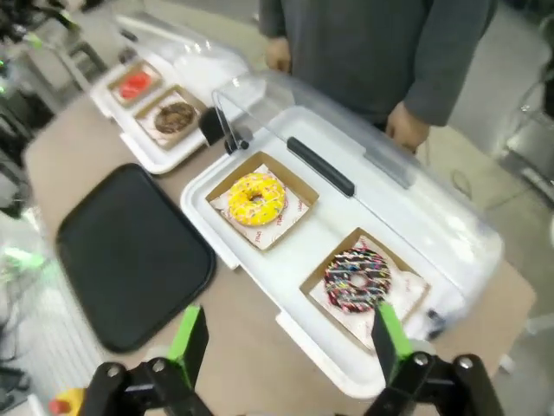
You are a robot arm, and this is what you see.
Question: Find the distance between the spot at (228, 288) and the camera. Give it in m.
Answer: about 0.462 metres

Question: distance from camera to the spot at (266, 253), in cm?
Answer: about 47.1 centimetres

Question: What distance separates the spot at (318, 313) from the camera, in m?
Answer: about 0.416 metres

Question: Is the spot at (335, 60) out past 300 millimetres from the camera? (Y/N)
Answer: Y

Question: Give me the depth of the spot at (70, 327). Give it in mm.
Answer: about 617 millimetres

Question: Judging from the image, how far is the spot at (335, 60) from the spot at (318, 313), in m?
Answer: about 0.429 metres

